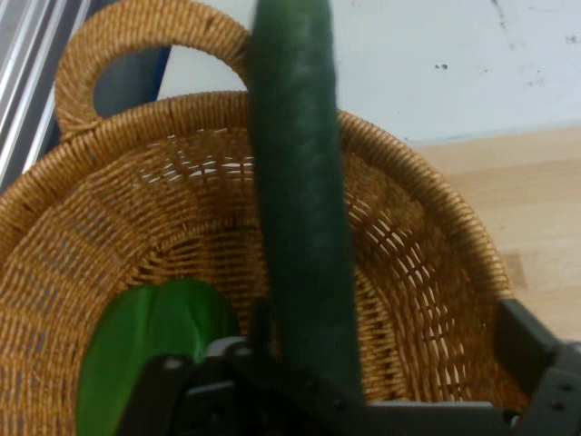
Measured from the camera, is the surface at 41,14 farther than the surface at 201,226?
Yes
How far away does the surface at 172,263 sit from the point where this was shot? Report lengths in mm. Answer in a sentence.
From where the picture was taken, the surface at 172,263 is about 320 mm away.
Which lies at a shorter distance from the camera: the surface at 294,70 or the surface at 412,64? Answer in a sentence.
Of the two, the surface at 294,70 and the surface at 412,64, the one nearest the camera is the surface at 294,70.
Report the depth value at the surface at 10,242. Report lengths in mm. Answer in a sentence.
The distance between the lens and the surface at 10,242 is 277 mm.
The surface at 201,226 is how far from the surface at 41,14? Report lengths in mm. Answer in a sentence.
The surface at 41,14 and the surface at 201,226 are 305 mm apart.
